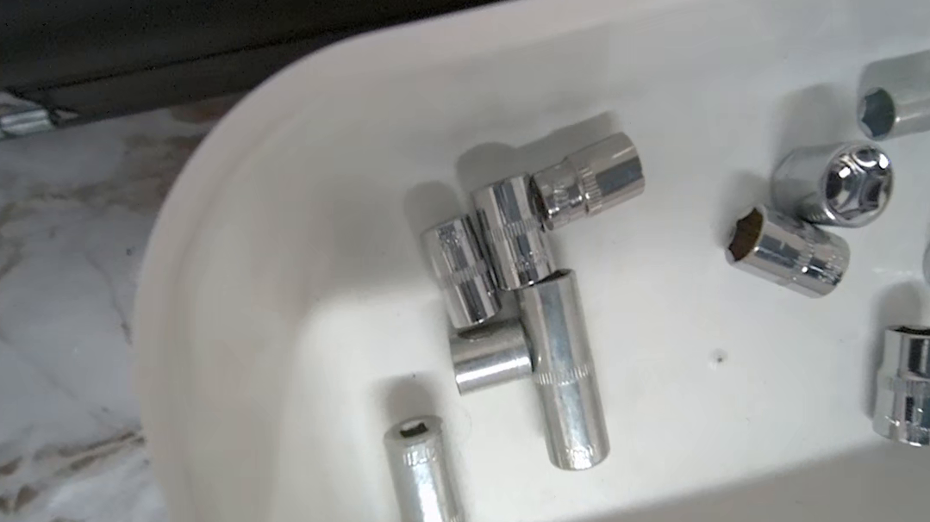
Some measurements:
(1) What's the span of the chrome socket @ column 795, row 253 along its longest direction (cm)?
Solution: 2.9 cm
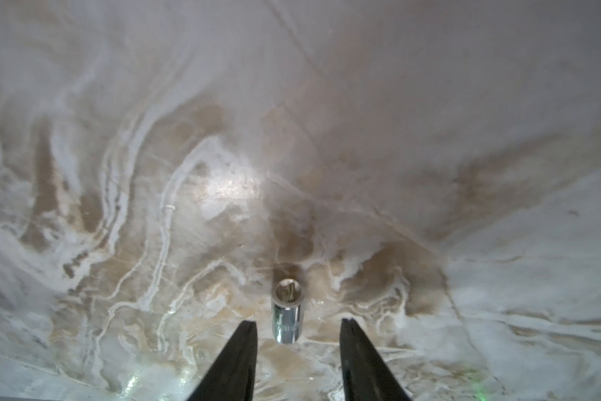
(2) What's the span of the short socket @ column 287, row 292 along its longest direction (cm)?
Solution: 2.9 cm
